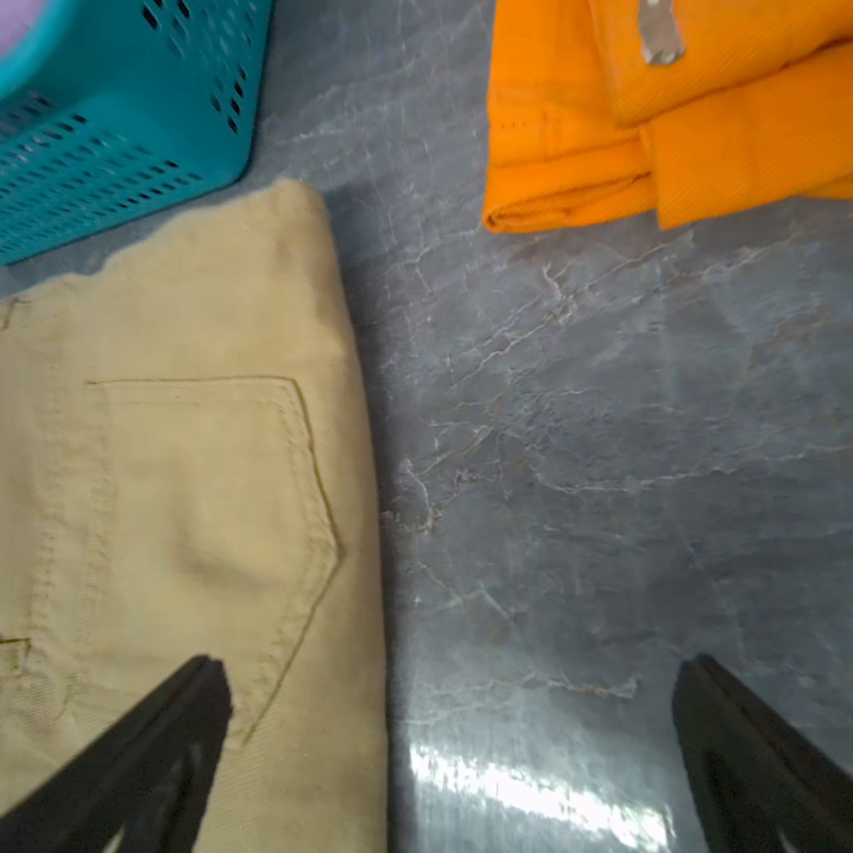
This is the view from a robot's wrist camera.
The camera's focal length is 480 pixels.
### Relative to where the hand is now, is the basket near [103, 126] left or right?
left

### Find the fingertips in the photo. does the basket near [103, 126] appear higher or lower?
higher

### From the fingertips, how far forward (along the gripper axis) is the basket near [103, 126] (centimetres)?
17.2 cm

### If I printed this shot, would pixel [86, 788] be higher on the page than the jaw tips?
no

